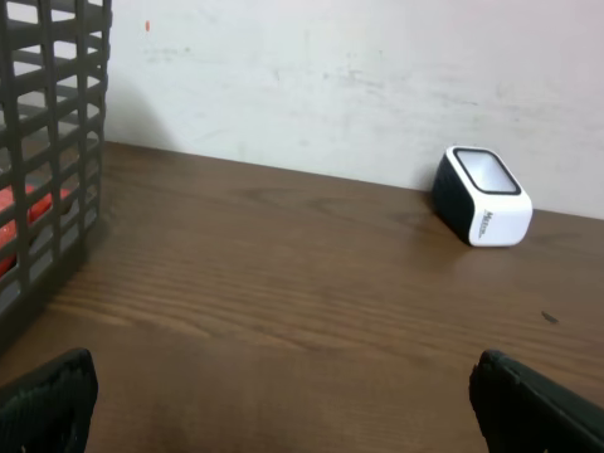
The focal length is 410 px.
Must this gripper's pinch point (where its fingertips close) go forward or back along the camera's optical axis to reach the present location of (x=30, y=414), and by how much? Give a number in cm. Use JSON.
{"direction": "back", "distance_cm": 2.3}

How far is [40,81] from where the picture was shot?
0.215m

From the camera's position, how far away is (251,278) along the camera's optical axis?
0.378m

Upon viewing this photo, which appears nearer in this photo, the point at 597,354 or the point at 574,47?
the point at 597,354

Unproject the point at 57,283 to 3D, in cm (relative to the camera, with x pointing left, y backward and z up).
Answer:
(19.8, -31.9, -4.6)

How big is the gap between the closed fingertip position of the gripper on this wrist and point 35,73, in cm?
21.1

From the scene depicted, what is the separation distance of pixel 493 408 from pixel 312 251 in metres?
0.347

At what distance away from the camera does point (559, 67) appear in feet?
1.760

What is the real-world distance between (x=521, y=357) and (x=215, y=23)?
0.489 m

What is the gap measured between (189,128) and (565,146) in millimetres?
532

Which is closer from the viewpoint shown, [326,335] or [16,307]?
[16,307]

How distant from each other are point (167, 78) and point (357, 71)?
25.0 centimetres

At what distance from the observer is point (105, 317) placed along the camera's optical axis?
307 millimetres

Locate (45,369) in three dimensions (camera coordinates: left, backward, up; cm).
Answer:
(5.2, -8.0, -2.9)

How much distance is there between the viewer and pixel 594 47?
1.723 feet

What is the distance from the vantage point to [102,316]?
0.307 meters

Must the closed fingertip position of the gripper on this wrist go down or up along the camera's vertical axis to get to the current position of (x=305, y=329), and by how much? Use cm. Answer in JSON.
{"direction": "down", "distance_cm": 5.0}

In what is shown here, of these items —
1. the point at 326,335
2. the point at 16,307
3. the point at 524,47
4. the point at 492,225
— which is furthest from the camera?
the point at 524,47

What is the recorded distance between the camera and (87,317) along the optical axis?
30.3 centimetres

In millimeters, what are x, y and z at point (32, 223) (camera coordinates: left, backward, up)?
(175, -254, 2)

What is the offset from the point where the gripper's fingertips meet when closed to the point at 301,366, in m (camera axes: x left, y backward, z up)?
(-0.005, -0.209, -0.070)

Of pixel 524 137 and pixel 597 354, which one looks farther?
pixel 524 137

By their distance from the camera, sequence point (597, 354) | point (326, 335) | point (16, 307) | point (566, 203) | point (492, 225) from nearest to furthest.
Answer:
point (16, 307) < point (326, 335) < point (597, 354) < point (492, 225) < point (566, 203)

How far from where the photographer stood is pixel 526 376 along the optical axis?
0.079 metres

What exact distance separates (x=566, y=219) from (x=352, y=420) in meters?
0.528

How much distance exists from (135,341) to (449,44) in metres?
0.492

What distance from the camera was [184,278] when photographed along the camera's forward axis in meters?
0.361
